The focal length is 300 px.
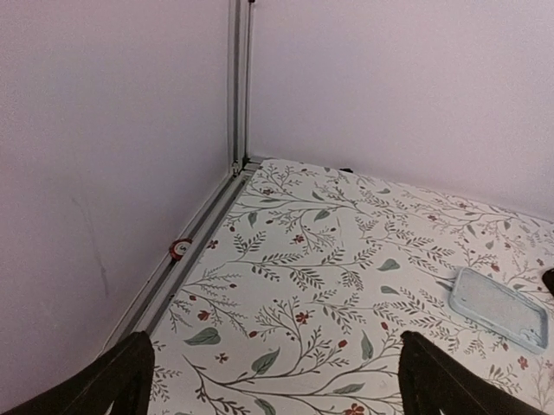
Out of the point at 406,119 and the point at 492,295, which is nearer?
the point at 492,295

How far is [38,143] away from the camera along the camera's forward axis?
0.532 feet

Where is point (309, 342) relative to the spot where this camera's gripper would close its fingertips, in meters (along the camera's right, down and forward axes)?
(0.032, 0.078, 0.159)

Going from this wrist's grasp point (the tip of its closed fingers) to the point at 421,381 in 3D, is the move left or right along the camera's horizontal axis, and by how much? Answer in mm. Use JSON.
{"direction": "right", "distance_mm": 47}

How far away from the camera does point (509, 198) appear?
0.456 m

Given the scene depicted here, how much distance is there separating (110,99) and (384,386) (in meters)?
0.353

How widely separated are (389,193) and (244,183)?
0.780 feet

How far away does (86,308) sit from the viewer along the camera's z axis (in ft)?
0.784

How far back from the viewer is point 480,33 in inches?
12.94

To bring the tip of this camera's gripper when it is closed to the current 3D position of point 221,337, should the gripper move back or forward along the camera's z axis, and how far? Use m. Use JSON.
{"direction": "forward", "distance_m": 0.158}

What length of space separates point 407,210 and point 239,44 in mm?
376

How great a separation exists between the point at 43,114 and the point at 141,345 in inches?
7.09

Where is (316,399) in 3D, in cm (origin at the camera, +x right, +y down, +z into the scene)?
(3.5, 16.3, 20.8)

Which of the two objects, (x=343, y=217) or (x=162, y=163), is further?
(x=343, y=217)

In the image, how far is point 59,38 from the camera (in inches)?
5.91

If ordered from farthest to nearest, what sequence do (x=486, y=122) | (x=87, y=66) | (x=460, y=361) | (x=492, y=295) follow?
(x=486, y=122) > (x=492, y=295) > (x=460, y=361) > (x=87, y=66)

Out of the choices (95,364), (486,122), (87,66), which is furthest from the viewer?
(486,122)

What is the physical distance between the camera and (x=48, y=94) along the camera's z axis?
0.521 feet

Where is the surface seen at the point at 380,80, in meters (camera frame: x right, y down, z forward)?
(0.170, -0.197, 0.426)

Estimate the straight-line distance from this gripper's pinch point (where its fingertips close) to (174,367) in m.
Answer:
0.181

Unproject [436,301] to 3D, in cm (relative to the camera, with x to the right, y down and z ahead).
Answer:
(18.5, 11.2, 29.0)

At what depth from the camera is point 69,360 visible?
0.695ft

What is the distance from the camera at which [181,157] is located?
37.9 centimetres

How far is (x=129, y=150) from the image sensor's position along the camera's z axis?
27.1 cm

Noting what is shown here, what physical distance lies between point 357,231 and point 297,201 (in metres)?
0.098

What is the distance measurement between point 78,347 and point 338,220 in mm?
352
